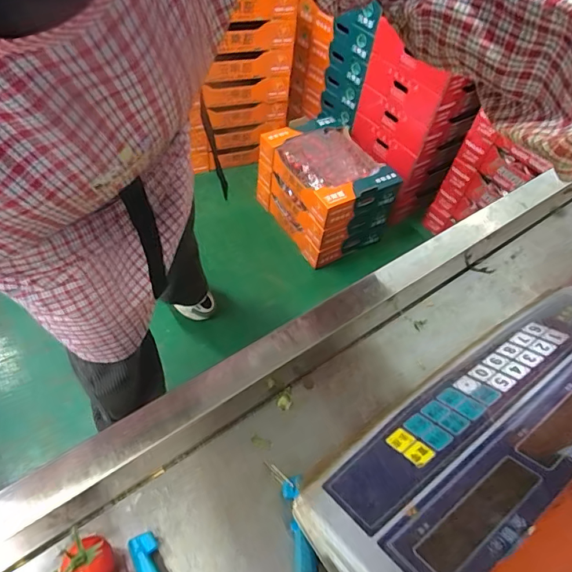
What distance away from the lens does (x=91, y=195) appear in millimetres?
253

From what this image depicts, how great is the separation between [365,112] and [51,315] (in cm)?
117.9

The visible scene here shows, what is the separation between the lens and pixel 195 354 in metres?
1.17

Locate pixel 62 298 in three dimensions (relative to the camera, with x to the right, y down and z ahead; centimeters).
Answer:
(-29.1, 1.6, 55.8)

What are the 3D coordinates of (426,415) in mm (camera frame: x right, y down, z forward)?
(88, 82, 283)

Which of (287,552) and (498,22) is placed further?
(287,552)

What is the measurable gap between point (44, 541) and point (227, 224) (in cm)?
130.6

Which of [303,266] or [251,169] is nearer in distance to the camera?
[303,266]

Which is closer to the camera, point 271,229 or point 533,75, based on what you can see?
point 533,75

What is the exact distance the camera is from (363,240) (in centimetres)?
142.7

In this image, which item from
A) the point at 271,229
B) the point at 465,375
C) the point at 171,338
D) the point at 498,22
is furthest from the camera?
the point at 271,229

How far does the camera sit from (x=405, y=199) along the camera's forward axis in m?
1.46

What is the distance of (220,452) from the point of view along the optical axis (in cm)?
30.1

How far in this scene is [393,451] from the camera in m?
0.27

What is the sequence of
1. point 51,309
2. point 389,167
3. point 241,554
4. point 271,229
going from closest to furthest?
point 241,554, point 51,309, point 389,167, point 271,229

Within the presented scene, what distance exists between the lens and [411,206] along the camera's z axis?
4.846ft

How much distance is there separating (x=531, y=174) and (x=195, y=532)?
1233 mm

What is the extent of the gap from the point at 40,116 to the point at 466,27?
0.21 meters

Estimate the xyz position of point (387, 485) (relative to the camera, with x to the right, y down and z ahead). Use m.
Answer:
(0.056, 0.111, 0.249)

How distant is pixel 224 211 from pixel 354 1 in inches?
51.46

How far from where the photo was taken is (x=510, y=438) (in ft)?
0.85

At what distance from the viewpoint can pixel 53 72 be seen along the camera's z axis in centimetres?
17.4

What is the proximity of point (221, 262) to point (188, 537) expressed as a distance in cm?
115.1
